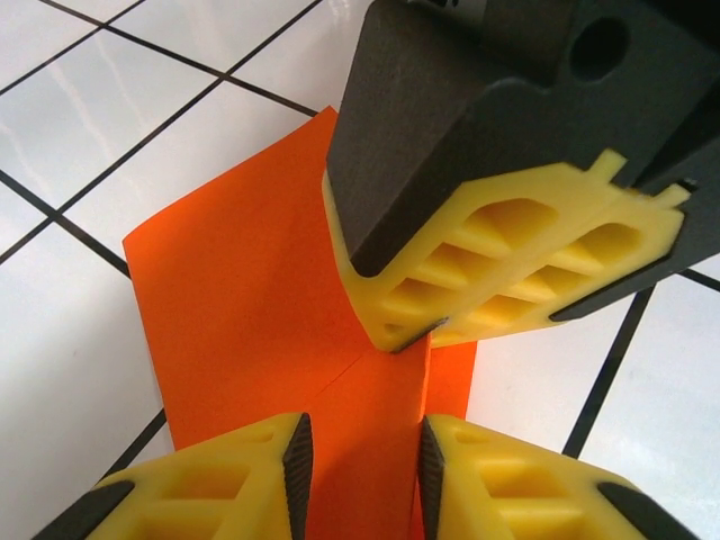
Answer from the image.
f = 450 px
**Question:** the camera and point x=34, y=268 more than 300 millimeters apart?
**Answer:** no

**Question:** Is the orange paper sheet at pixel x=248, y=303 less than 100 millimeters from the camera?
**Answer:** no

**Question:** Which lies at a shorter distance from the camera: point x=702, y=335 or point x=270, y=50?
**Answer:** point x=702, y=335

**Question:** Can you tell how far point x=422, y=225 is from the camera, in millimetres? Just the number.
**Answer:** 61

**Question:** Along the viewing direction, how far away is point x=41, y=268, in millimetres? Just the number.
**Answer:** 165

